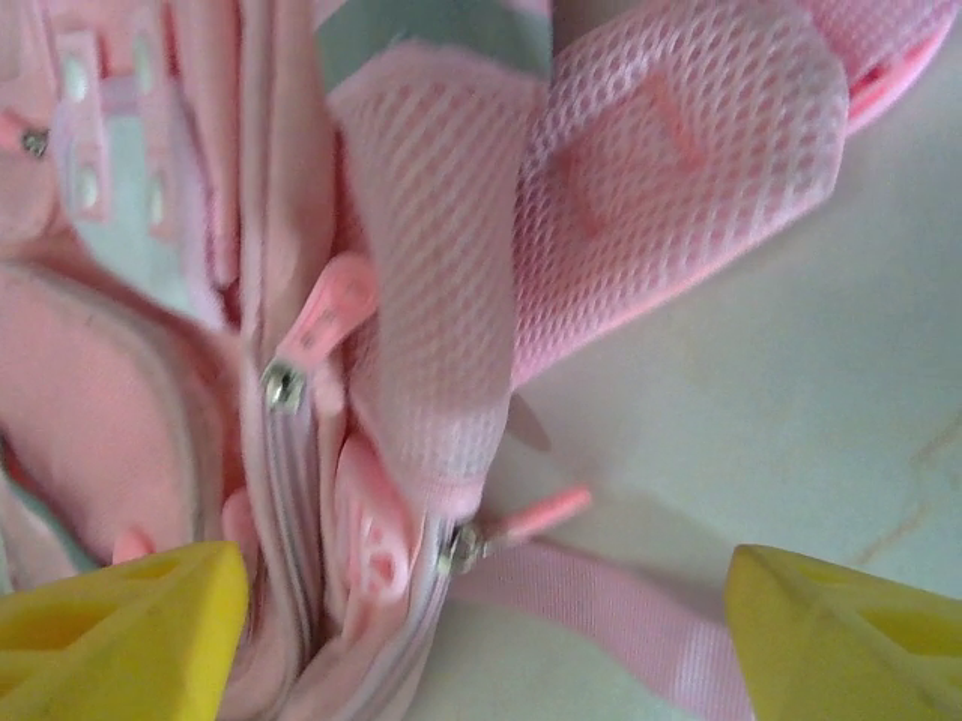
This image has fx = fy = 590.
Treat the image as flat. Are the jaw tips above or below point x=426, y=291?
Below.
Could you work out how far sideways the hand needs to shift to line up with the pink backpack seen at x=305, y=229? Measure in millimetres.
Left 39 mm.
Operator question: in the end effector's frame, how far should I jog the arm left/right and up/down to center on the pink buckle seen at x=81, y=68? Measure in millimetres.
Left 128 mm / up 73 mm.
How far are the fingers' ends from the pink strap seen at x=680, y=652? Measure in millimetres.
About 85 mm.
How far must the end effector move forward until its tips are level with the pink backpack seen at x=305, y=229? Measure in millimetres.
About 55 mm.
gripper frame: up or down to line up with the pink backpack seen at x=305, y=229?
Up.
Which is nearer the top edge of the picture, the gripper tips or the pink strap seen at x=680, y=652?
The gripper tips.
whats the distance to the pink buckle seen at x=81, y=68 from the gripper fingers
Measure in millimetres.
About 200 mm.
